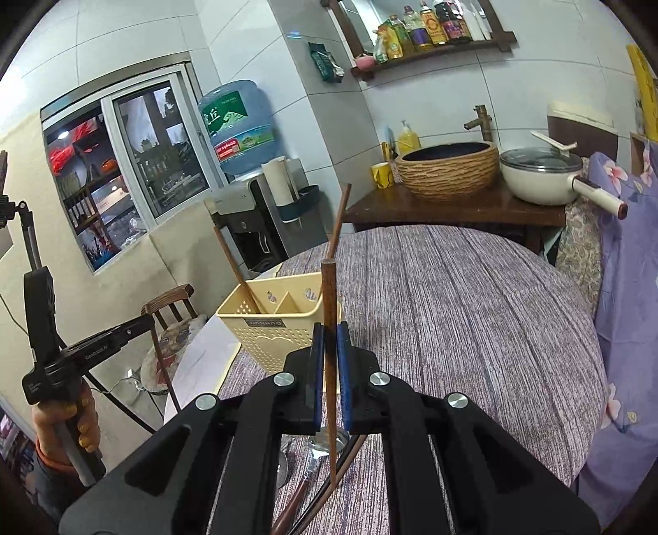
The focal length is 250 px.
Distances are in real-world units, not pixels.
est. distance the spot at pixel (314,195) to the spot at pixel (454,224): 20.7 in
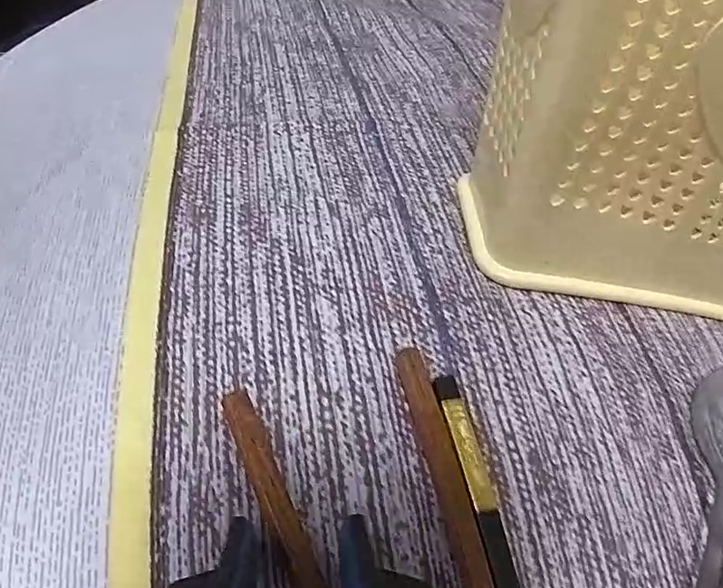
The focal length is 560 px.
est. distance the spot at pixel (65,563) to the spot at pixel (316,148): 7.2 in
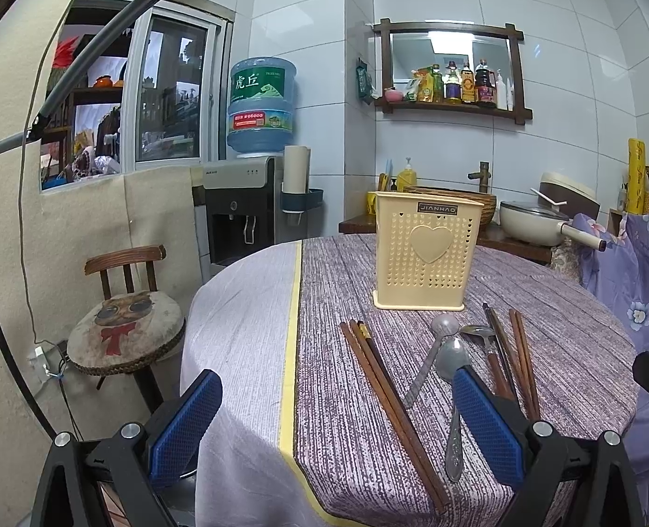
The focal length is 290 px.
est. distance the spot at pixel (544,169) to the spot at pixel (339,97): 39.2 in
